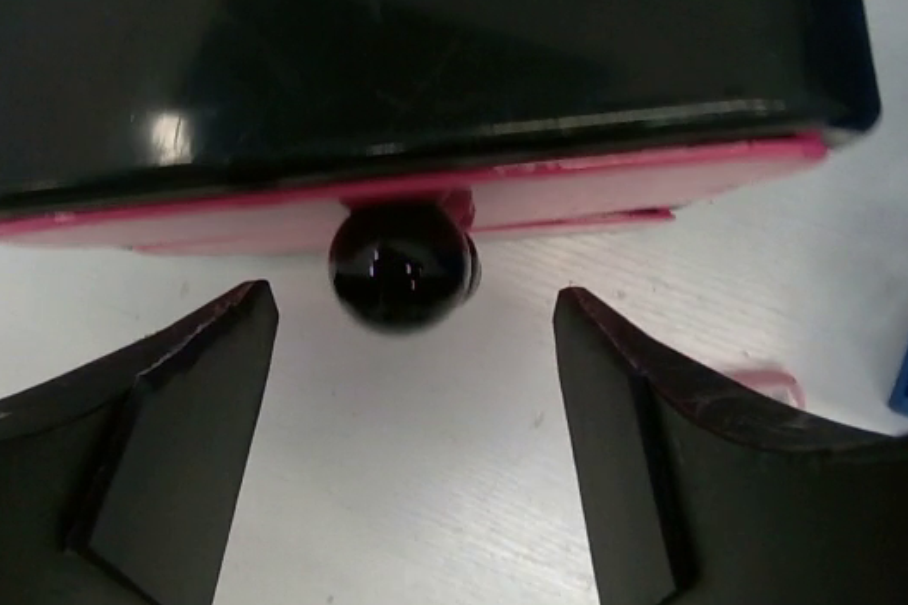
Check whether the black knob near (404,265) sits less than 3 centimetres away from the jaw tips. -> yes
